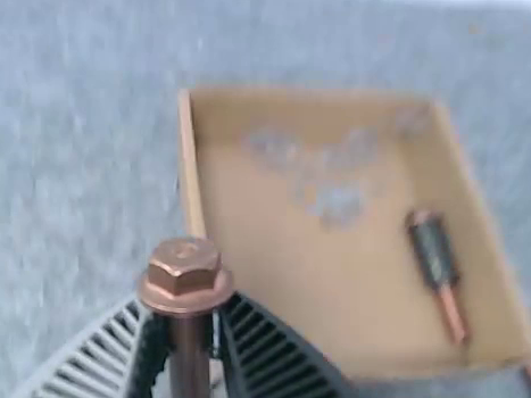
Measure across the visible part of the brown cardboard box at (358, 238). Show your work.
Physical span ≈ 15.4 cm
Opposite edges: (356, 91), (361, 376)
Span in pixels = √((361 − 356)² + (376 − 91)²) = 285 px
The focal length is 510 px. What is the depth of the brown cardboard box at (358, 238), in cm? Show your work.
Depth = focal length × physical span / span in pixels = 510 × 15.4 / 285 = 27.6 cm
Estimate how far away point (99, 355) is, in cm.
10.0
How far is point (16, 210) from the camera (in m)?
0.275
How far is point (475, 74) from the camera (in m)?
0.369
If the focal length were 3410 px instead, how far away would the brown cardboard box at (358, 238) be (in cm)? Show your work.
Depth = focal length × physical span / span in pixels = 3410 × 15.4 / 285 = 184.3 cm
